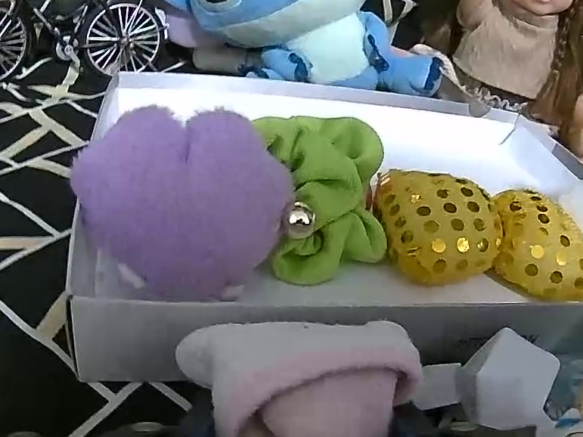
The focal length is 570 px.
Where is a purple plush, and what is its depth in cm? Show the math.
Position in the image: (176, 198)
Edge pixels: (118, 119), (249, 275)
Span in pixels = √((249 - 118)² + (275 - 119)²) = 204 px
Real span ≈ 7.6 cm
Distance = focal length × real span / span in pixels = 570 × 7.6 / 204 = 21.2 cm
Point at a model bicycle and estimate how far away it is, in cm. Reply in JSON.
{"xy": [55, 24], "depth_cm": 39.8}
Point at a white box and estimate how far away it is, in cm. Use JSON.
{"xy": [211, 340], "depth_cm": 13.9}
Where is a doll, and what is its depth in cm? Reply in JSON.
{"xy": [524, 24], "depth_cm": 42.8}
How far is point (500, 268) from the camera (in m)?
0.253
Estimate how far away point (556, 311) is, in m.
0.205
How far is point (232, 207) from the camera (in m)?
0.203
